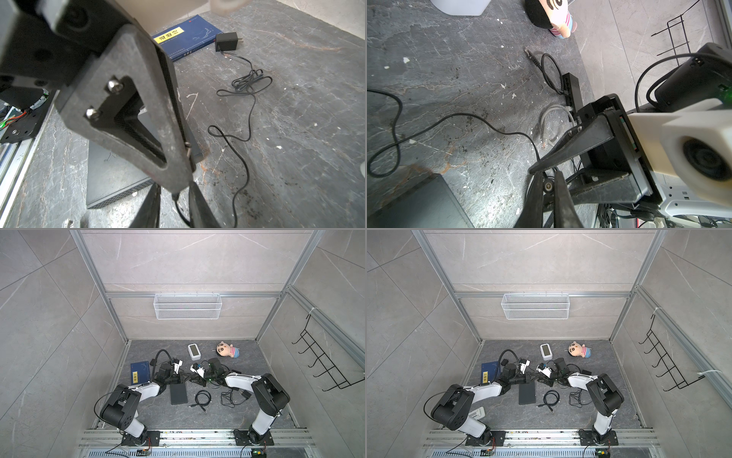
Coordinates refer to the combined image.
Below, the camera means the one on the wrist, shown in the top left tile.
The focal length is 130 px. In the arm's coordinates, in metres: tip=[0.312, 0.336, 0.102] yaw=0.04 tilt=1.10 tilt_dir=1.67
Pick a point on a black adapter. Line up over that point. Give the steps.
Black adapter: pixel (226, 41)
Where the gripper would land: (173, 187)
Offset right in the image ≈ 0.121 m
Offset up in the image ≈ 0.296 m
Image right, in the arm's axes = (cos(yaw), sin(yaw)) = (cos(0.04), sin(0.04)) = (0.999, 0.040)
Image up, in the arm's axes = (-sin(yaw), cos(yaw)) = (-0.040, 0.999)
Move = offset right · image right + offset up · image up = 0.121 · (0.999, 0.040) + 0.296 · (-0.040, 0.999) = (0.109, 0.301) m
Target = tip + move = (0.312, 0.336) + (0.109, 0.301) = (0.421, 0.637) m
Distance to move = √(0.109² + 0.301²) = 0.320 m
Lined up before the move (within 0.02 m)? 0.320 ≥ 0.02, so no
